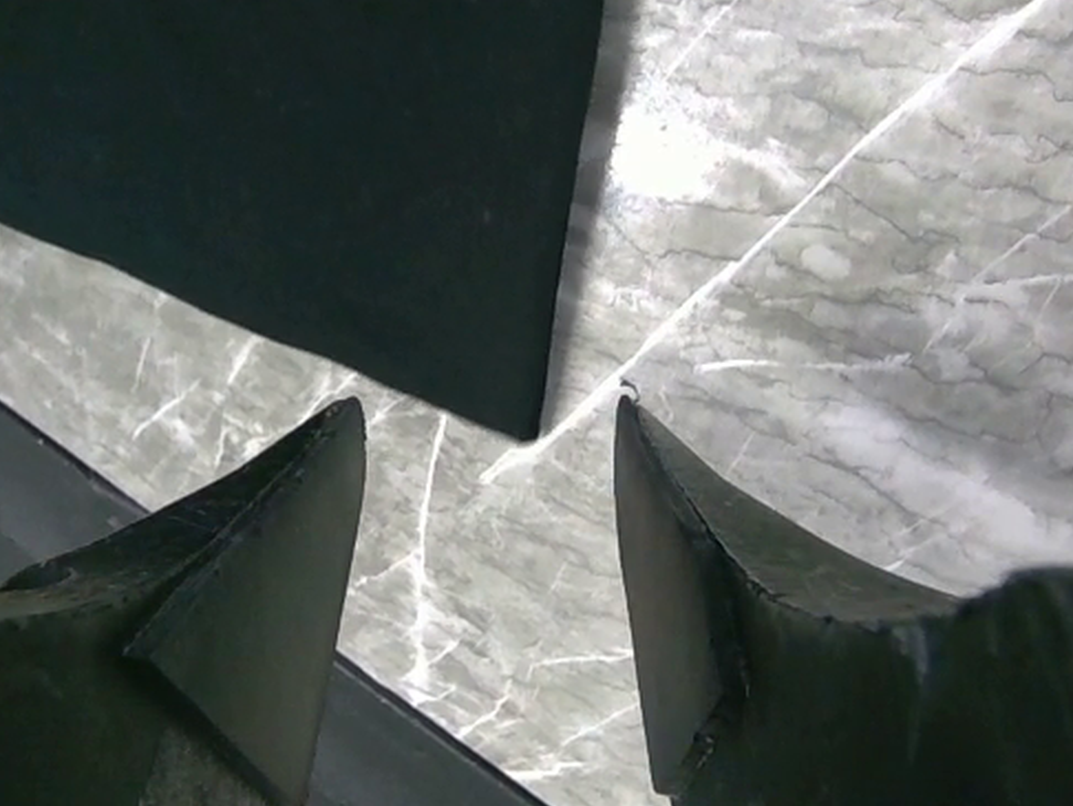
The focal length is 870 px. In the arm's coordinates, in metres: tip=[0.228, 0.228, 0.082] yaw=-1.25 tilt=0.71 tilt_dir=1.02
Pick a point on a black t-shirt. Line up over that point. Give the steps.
Black t-shirt: pixel (235, 56)
Spot straight below the gripper: (642, 303)
Offset right in the picture ≈ -0.119 m
Offset up in the picture ≈ 0.054 m
Picture right, in the arm's axes = (cos(yaw), sin(yaw)) = (cos(-1.25), sin(-1.25)) = (0.315, -0.949)
Picture up, in the arm's axes = (-sin(yaw), cos(yaw)) = (0.949, 0.315)
Move = offset right × picture right + offset up × picture up = -0.119 × (0.315, -0.949) + 0.054 × (0.949, 0.315) = (0.014, 0.130) m
Target = tip + move = (0.228, 0.228) + (0.014, 0.130) = (0.242, 0.358) m
Distance to move = √(0.014² + 0.130²) = 0.131 m
Lined up before moving (within 0.02 m)? 0.131 ≥ 0.02, so no
